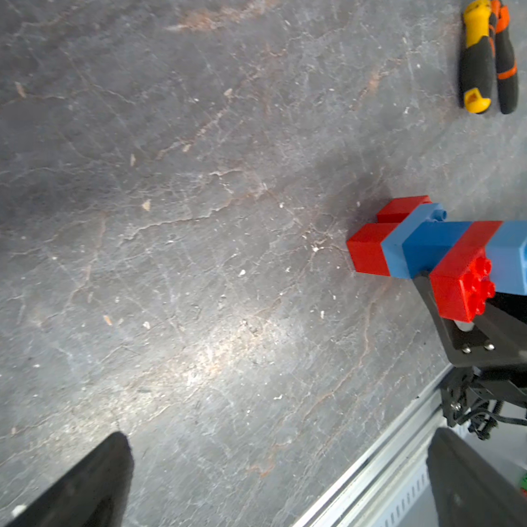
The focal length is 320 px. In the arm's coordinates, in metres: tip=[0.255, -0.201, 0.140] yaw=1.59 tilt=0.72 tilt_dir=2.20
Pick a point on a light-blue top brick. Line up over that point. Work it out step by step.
Light-blue top brick: at (516, 264)
Going straight down, the gripper lands at: (157, 346)
Offset right in the picture ≈ 0.175 m
Offset up in the picture ≈ 0.048 m
Picture right, in the arm's axes = (cos(yaw), sin(yaw)) = (cos(1.59), sin(1.59)) = (-0.019, 1.000)
Picture up, in the arm's axes = (-sin(yaw), cos(yaw)) = (-1.000, -0.019)
Move = offset right × picture right + offset up × picture up = 0.175 × (-0.019, 1.000) + 0.048 × (-1.000, -0.019) = (-0.051, 0.174) m
New position = tip + move = (0.255, -0.201) + (-0.051, 0.174) = (0.204, -0.027) m
Distance to move = √((-0.051)² + 0.174²) = 0.181 m
Lined up to begin with (within 0.02 m)? 0.181 ≥ 0.02, so no
